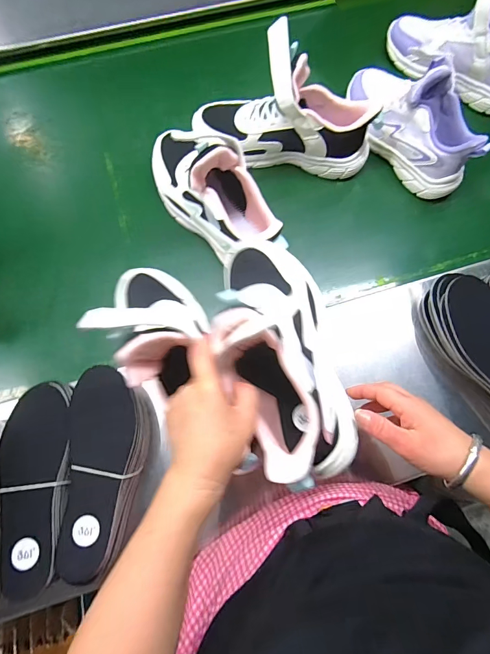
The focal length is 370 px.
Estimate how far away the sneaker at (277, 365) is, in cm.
36.3
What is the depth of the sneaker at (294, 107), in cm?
51.0
